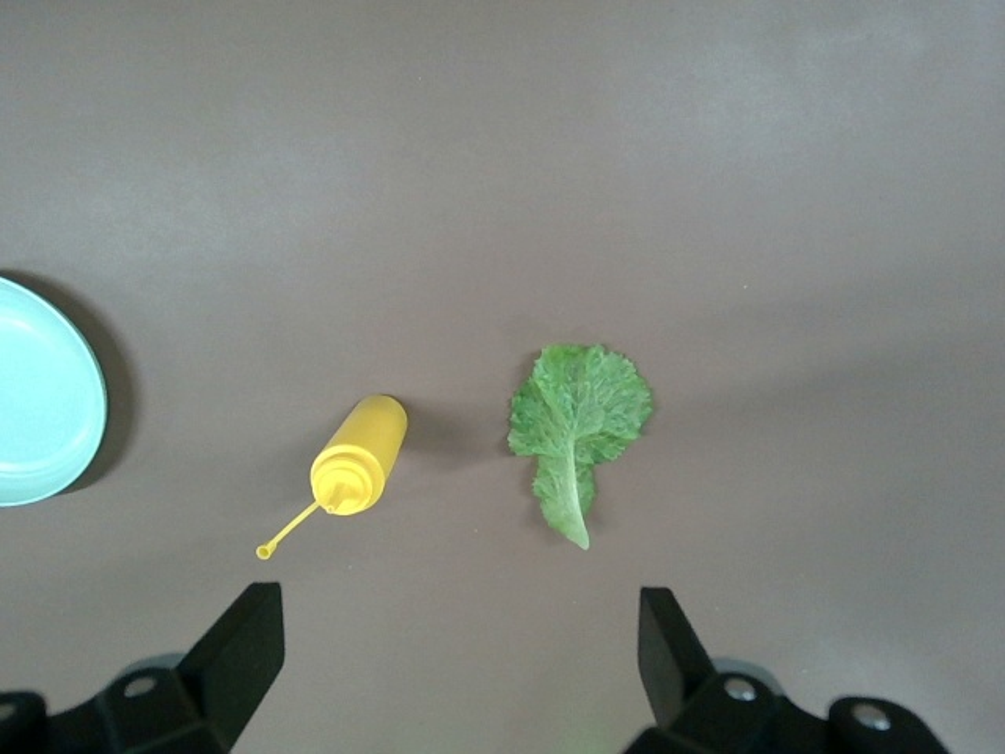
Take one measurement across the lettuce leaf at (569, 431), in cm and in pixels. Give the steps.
Actual span: about 14.1 cm
Opposite edges: (538, 498), (608, 349)
Span in pixels = sqrt((608 - 538)^2 + (498 - 349)^2) = 165 px
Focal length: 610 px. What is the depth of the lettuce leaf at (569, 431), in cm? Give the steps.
Depth = focal length * actual span / span in pixels = 610 * 14.1 / 165 = 52.1 cm
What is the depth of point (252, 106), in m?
0.468
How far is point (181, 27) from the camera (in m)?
0.455
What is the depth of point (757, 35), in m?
0.465
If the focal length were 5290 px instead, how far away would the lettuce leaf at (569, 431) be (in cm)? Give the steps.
Depth = focal length * actual span / span in pixels = 5290 * 14.1 / 165 = 452.1 cm
